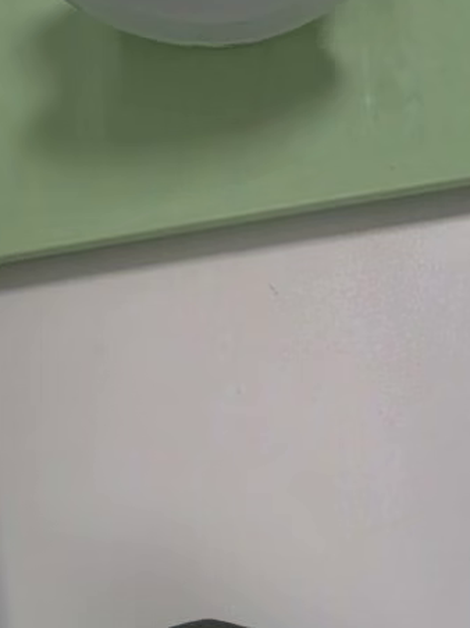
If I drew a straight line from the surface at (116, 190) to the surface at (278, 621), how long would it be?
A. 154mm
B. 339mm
A

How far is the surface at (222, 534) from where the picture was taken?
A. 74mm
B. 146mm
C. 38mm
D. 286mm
D

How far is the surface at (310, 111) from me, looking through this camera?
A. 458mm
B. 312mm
B

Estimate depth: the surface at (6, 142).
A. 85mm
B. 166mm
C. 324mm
C

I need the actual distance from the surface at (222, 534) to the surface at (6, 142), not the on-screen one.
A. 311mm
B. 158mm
B

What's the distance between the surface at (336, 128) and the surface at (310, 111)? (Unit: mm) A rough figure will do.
11mm

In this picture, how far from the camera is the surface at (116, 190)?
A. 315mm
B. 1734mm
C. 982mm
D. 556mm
A

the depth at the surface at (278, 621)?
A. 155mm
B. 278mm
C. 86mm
B

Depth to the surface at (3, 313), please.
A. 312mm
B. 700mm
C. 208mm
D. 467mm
A

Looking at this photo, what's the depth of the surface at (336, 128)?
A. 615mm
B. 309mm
B

